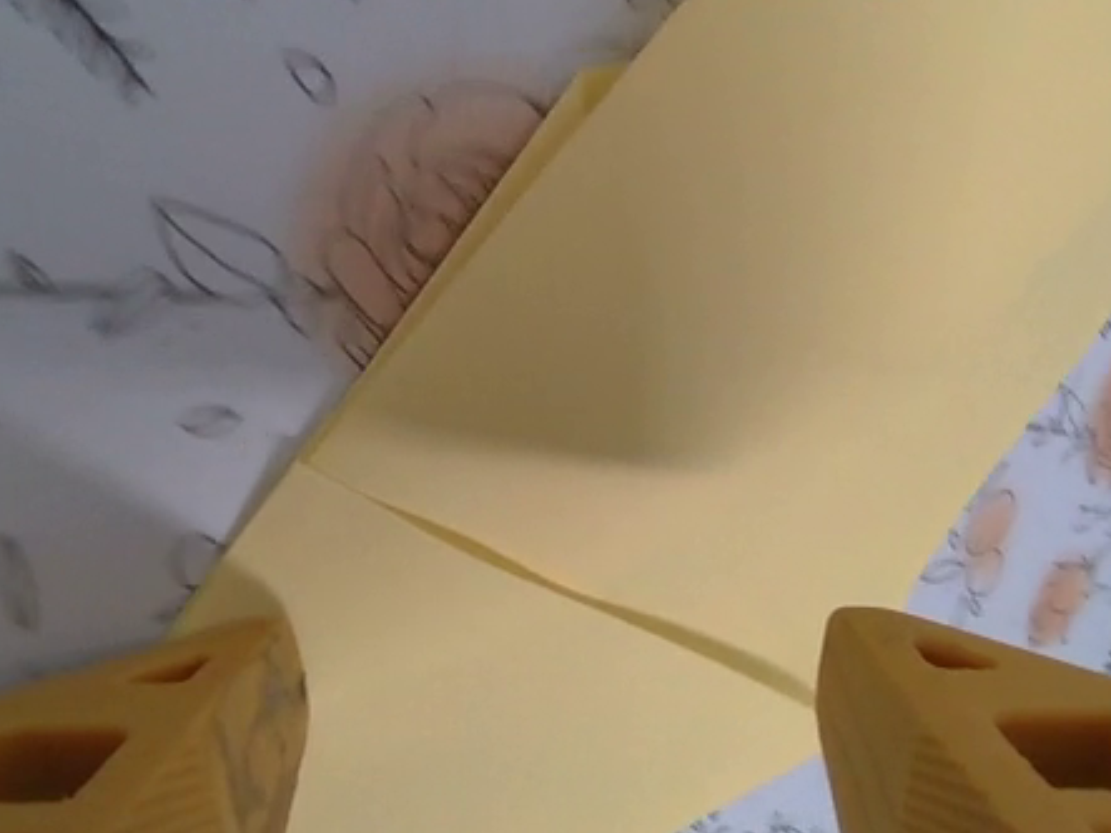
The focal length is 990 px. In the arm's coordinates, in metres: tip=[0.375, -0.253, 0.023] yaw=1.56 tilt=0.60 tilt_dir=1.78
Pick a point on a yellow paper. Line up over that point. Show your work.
Yellow paper: at (505, 738)
Going straight down, the gripper lands at: (490, 597)
Error right in the picture ≈ 0.001 m
Error up in the picture ≈ -0.021 m
Picture right, in the arm's axes = (cos(yaw), sin(yaw)) = (cos(1.56), sin(1.56)) = (0.011, 1.000)
Picture up, in the arm's axes = (-sin(yaw), cos(yaw)) = (-1.000, 0.011)
Move = error right × picture right + error up × picture up = 0.001 × (0.011, 1.000) + (-0.021) × (-1.000, 0.011) = (0.021, 0.001) m
Goal = tip + move = (0.375, -0.253) + (0.021, 0.001) = (0.396, -0.252) m
Distance to move = √(0.021² + 0.001²) = 0.021 m
Lined up already (within 0.02 m)? 0.021 ≥ 0.02, so no
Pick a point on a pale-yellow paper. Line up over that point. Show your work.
Pale-yellow paper: at (688, 407)
Going straight down, the gripper lands at: (490, 597)
Error right in the picture ≈ 0.025 m
Error up in the picture ≈ 0.015 m
Picture right, in the arm's axes = (cos(yaw), sin(yaw)) = (cos(1.56), sin(1.56)) = (0.011, 1.000)
Picture up, in the arm's axes = (-sin(yaw), cos(yaw)) = (-1.000, 0.011)
Move = error right × picture right + error up × picture up = 0.025 × (0.011, 1.000) + 0.015 × (-1.000, 0.011) = (-0.015, 0.025) m
Goal = tip + move = (0.375, -0.253) + (-0.015, 0.025) = (0.360, -0.228) m
Distance to move = √((-0.015)² + 0.025²) = 0.029 m
Lined up already (within 0.02 m)? 0.029 ≥ 0.02, so no
